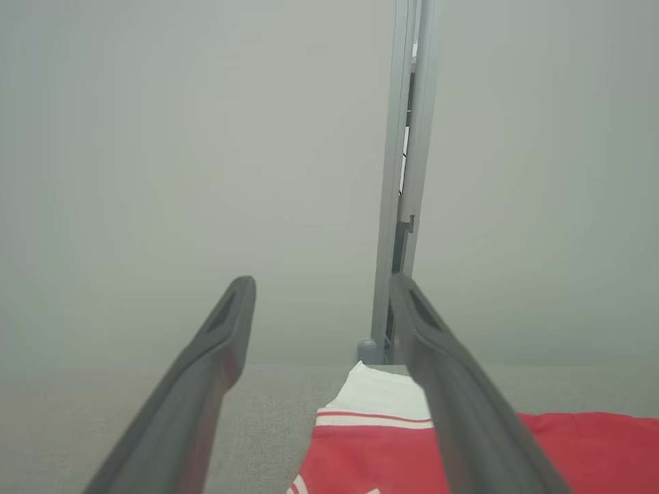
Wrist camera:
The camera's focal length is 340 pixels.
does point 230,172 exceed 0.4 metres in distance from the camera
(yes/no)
Yes

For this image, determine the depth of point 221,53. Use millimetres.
Roughly 541 millimetres

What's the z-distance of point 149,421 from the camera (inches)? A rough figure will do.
Roughly 2 inches

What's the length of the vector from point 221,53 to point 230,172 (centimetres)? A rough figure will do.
Roughly 18 centimetres

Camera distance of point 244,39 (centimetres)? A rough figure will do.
Roughly 54 centimetres

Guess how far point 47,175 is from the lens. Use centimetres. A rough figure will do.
Roughly 59 centimetres

